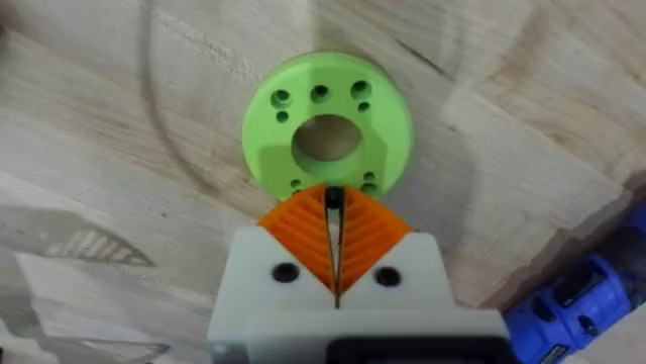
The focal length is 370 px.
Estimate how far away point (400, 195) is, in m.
0.23
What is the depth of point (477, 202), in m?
0.23
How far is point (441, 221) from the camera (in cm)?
24.1
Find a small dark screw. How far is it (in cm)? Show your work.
Position in the image: (286, 271)
Opposite edges: (272, 273), (298, 273)
Apparent span = 298 - 272 = 26 px
Real span: about 1.0 cm
Depth = focal length * real span / apparent span = 370 * 1.0 / 26 = 14.2 cm
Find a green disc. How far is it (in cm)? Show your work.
Position in the image: (326, 84)
Opposite edges: (243, 127), (410, 123)
Apparent span = sqrt((410 - 243)^2 + (127 - 123)^2) = 167 px
Real span: about 8.3 cm
Depth = focal length * real span / apparent span = 370 * 8.3 / 167 = 18.4 cm
